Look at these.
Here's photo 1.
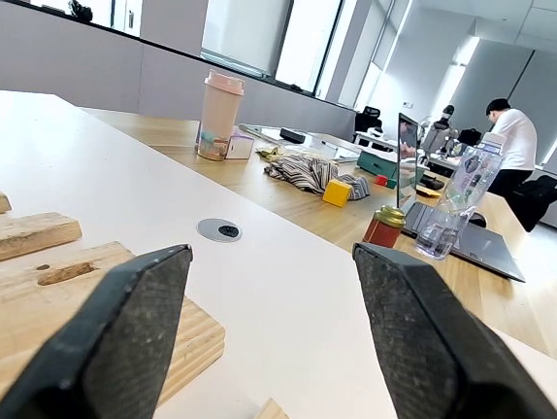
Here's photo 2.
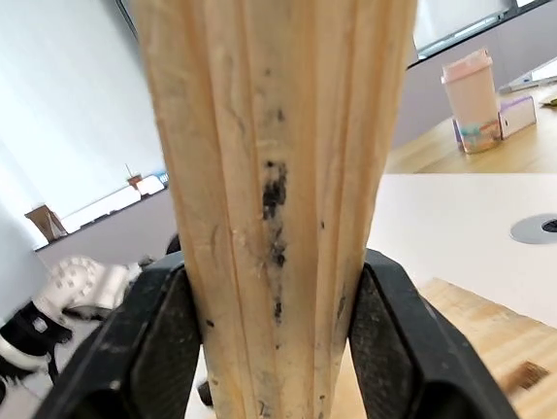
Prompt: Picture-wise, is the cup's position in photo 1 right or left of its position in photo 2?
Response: Left.

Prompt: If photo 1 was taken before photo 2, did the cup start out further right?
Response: No.

